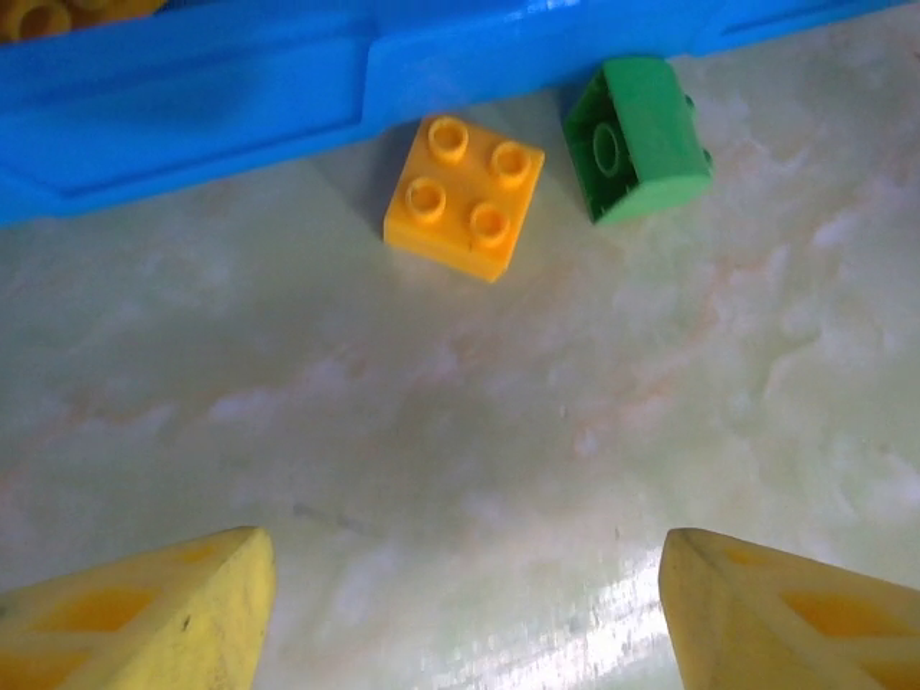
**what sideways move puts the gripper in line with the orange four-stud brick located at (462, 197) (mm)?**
left by 2 millimetres

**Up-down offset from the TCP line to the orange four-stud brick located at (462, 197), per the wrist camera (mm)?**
up by 37 millimetres

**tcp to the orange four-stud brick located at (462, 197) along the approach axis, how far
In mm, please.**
approx. 66 millimetres

